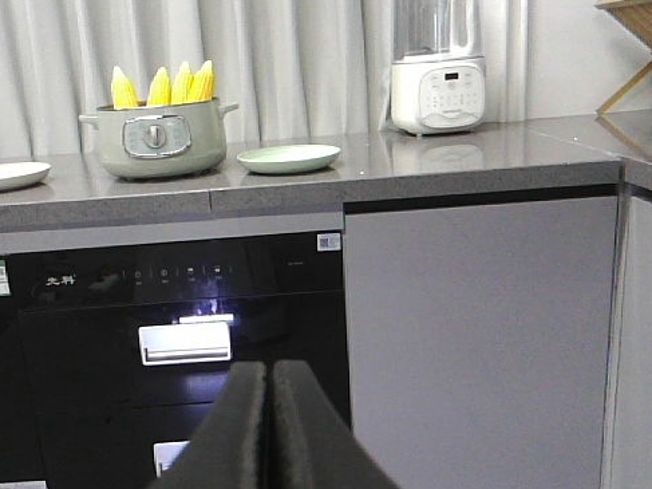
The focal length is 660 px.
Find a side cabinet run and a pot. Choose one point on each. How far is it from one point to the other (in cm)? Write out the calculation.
Side cabinet run: pixel (479, 302), depth ≈ 117.8 cm
Pot: pixel (168, 138), depth ≈ 118.0 cm
Gap across the image ≈ 62.2 cm
Depth gap = 118.0 − 117.8 = 0.2 cm
Straight-line distance = √(gap across the image² + depth gap²) = √(62.2² + 0.2²) = 62.2 cm
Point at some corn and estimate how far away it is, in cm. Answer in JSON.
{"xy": [123, 90], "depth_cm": 132.0}
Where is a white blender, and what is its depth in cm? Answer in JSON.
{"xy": [438, 60], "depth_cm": 148.7}
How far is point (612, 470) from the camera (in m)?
1.251
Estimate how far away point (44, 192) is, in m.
1.217
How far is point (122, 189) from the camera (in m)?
1.184
